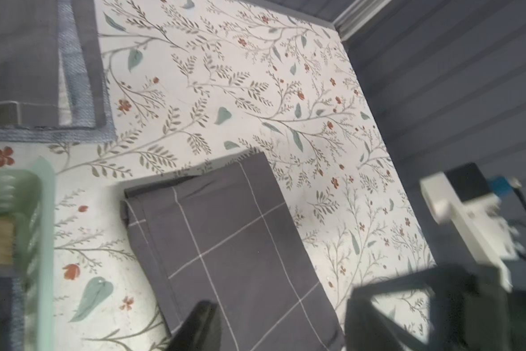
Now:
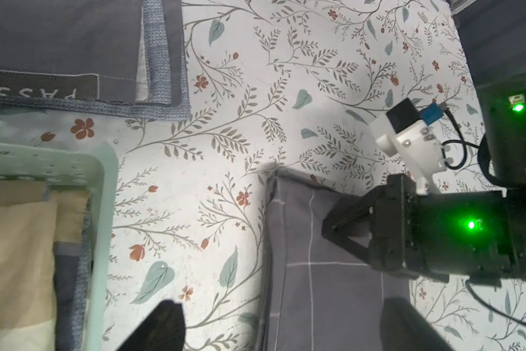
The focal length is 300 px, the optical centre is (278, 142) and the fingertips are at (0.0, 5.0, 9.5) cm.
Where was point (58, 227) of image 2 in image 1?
out of view
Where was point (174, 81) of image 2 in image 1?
[97, 105]
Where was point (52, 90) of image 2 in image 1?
out of view
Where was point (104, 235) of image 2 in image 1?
[47, 250]
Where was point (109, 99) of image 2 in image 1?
[31, 125]
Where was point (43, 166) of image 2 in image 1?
out of view
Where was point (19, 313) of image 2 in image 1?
out of view
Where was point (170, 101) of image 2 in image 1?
[94, 124]
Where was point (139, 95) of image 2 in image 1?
[62, 120]
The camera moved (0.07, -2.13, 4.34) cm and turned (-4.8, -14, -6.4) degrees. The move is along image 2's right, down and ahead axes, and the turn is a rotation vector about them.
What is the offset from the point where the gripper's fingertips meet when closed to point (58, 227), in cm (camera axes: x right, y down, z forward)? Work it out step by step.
Same point in image 1: out of view, so can't triangulate
Estimated depth ~ 18.9 cm
Right of the camera ~ -13.9 cm
Down from the camera ~ 5.0 cm
Offset = (right, down, depth) - fingertips = (-13.9, 5.0, 18.9) - (0.0, 5.0, 9.5) = (-13.9, 0.0, 9.4) cm
Between the fingers? no
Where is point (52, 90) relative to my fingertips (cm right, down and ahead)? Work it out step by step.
Same point in image 1: out of view, so can't triangulate
Estimated depth ~ 21.3 cm
Right of the camera ~ -16.1 cm
Down from the camera ~ -3.5 cm
Offset = (right, down, depth) - fingertips = (-16.1, -3.5, 21.3) - (0.0, 5.0, 9.5) = (-16.1, -8.5, 11.8) cm
Between the fingers? no
